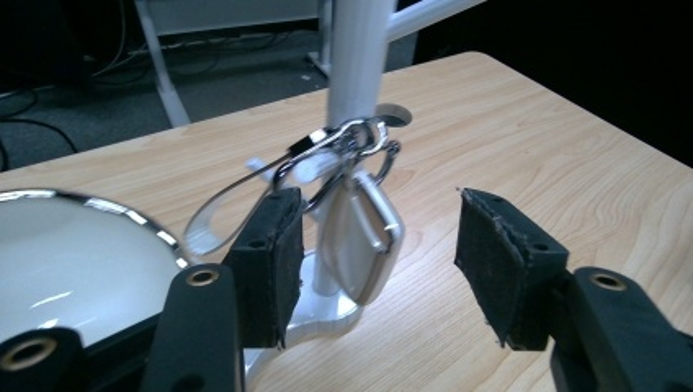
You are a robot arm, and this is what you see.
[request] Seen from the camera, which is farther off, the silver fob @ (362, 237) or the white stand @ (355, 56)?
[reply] The silver fob
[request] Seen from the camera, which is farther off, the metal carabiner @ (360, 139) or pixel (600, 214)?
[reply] Pixel (600, 214)
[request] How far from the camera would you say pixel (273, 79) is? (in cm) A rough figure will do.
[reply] 168cm
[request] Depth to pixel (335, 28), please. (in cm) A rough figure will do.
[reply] 12cm
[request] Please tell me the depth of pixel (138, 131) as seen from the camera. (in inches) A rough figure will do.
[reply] 53in
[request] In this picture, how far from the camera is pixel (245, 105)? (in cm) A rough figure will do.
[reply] 152cm
